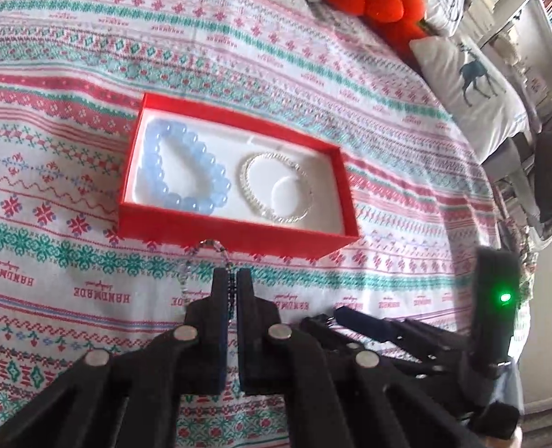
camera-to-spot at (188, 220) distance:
16cm
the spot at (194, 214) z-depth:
16cm
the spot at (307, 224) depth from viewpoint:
23cm
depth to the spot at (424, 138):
45cm
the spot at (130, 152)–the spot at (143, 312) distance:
10cm
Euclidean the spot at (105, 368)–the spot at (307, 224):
19cm
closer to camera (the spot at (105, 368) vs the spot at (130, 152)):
The spot at (105, 368)
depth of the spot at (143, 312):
17cm
